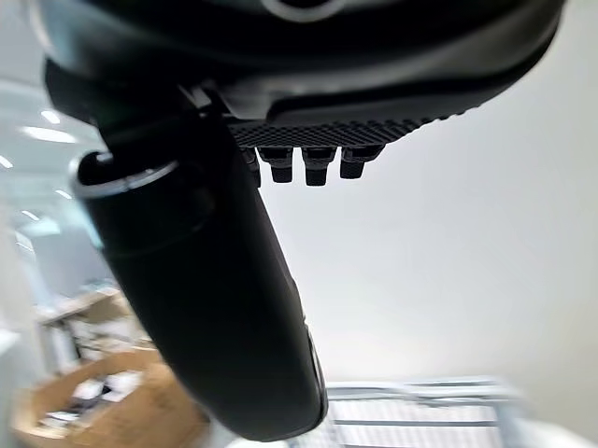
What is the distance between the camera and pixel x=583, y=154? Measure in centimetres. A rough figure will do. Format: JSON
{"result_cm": 52}
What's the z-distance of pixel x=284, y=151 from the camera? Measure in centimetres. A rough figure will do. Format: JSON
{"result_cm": 12}
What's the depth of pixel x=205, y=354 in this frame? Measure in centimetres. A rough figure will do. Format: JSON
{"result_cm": 6}
